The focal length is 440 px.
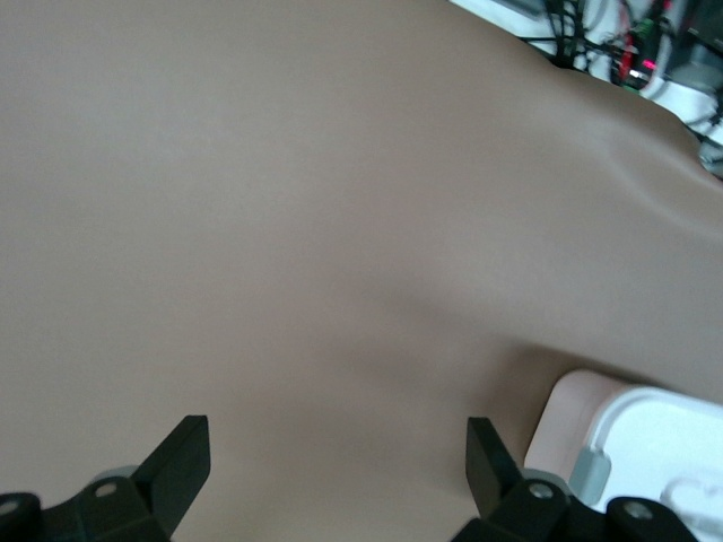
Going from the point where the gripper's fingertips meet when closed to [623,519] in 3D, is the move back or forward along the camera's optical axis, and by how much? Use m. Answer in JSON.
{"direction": "back", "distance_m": 0.071}

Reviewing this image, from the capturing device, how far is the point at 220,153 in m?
0.552

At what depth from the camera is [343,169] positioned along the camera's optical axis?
0.572m

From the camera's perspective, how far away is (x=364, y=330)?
60.4 centimetres

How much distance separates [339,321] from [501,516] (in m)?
0.506

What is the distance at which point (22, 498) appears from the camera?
10.1 cm

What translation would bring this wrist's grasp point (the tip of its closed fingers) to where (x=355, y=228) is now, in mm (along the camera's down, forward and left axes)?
(-125, 420, 3)

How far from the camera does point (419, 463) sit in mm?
640

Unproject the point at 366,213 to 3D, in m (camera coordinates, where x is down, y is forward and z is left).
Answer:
(-0.082, 0.583, -0.002)

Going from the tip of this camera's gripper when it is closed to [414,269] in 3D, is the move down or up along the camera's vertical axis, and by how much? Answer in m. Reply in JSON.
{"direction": "up", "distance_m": 0.071}

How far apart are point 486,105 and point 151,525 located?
60.1 centimetres

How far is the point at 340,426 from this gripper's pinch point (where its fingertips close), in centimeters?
47.9

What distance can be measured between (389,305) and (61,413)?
45.8 cm

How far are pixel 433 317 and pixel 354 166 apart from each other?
0.233 metres

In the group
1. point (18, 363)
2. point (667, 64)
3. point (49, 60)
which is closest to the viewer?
point (49, 60)

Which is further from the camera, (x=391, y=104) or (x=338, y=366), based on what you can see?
(x=338, y=366)

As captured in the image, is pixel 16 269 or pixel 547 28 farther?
pixel 547 28

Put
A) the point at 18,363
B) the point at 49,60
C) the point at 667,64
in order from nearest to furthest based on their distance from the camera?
the point at 49,60 → the point at 18,363 → the point at 667,64

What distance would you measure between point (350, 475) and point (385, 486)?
0.180ft

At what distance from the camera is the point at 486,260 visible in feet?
2.000

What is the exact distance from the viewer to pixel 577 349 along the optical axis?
2.112 ft

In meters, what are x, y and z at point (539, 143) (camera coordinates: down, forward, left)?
(-0.180, 0.596, -0.238)

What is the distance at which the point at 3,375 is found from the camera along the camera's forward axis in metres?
0.558

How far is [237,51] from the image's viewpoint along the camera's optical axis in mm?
538

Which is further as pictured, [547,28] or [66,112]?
[547,28]

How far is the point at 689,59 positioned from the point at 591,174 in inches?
7.20

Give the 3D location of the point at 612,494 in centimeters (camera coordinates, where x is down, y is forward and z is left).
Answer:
(25.4, 50.5, -28.8)
